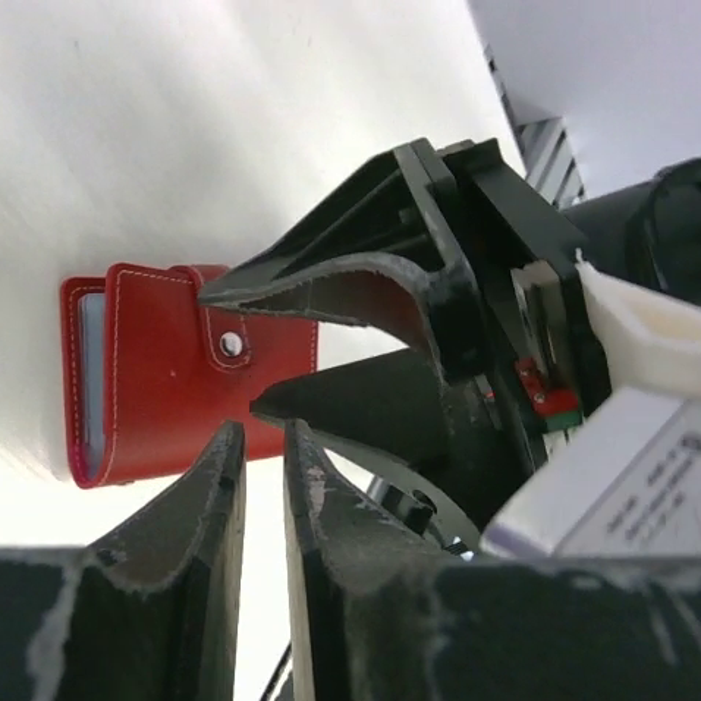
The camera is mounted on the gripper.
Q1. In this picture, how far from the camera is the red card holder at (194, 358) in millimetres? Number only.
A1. 233

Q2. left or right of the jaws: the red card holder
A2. left

